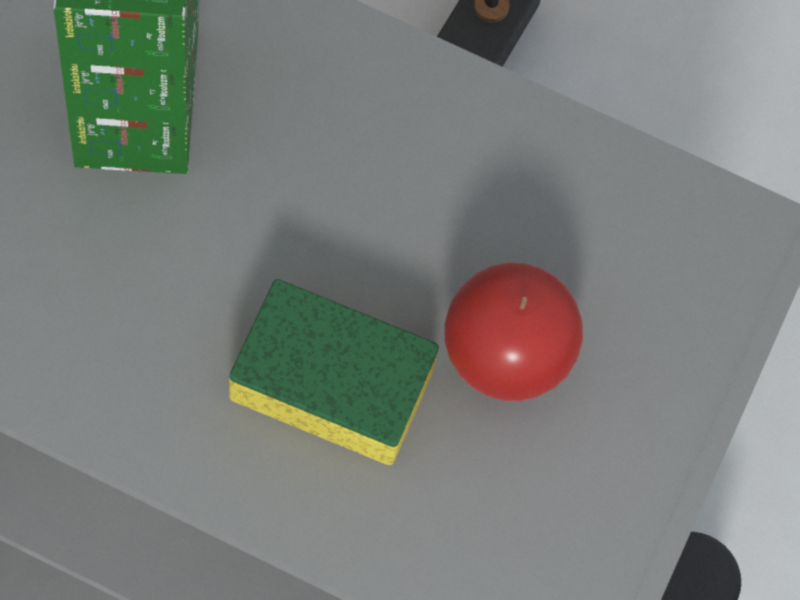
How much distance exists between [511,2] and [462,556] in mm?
724

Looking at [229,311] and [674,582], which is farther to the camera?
[674,582]

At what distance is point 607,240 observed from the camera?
45.53 inches

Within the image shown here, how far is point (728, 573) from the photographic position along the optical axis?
1.456 meters

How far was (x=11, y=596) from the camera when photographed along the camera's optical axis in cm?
152.1

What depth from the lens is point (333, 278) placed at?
1.135 m

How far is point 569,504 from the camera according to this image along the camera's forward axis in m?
1.096

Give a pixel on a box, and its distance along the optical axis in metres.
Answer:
(129, 81), 1.058 metres

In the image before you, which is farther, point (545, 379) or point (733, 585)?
point (733, 585)

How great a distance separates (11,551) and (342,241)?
0.508m

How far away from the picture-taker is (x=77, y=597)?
152.5cm

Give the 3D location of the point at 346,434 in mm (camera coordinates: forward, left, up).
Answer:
(1079, 27, -68)

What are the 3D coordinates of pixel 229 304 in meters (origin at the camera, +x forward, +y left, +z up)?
(1.124, 0.089, -0.002)

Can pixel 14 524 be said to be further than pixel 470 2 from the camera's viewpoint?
No

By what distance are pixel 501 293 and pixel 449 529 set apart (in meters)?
0.123

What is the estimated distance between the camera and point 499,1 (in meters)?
1.697

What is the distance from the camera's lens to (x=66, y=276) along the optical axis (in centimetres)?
112.3

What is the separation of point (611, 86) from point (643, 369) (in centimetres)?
64.4
